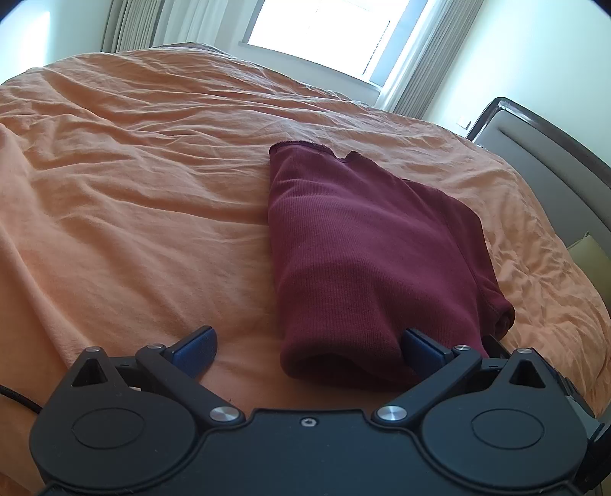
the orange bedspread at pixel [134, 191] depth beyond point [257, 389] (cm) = 5.9
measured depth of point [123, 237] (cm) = 15.3
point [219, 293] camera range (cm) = 16.5
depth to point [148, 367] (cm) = 7.6
